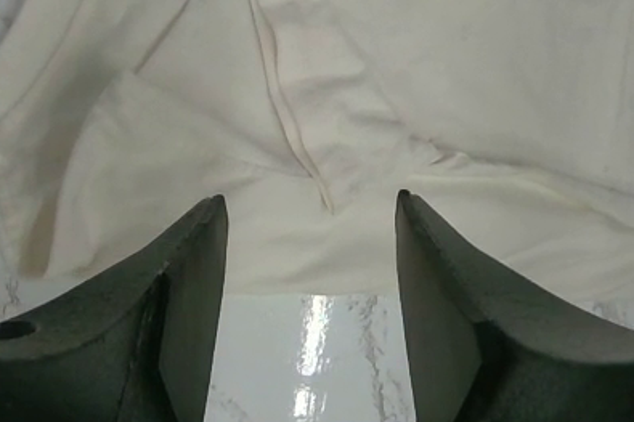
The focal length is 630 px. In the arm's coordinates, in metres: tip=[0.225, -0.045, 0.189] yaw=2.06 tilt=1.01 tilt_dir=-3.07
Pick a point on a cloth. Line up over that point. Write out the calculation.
Cloth: at (464, 16)
Where the gripper would land: (111, 170)
Offset right in the picture ≈ 0.238 m
Offset up in the picture ≈ 0.096 m
Picture right, in the arm's axes = (cos(yaw), sin(yaw)) = (cos(2.06), sin(2.06)) = (-0.470, 0.883)
Picture up, in the arm's axes = (-sin(yaw), cos(yaw)) = (-0.883, -0.470)
Move = offset right * picture right + offset up * picture up = 0.238 * (-0.470, 0.883) + 0.096 * (-0.883, -0.470) = (-0.197, 0.165) m
Goal = tip + move = (0.225, -0.045) + (-0.197, 0.165) = (0.028, 0.120) m
Distance to move = sqrt((-0.197)^2 + 0.165^2) = 0.257 m
Lined up before the move (within 0.02 m)? 0.257 >= 0.02, so no
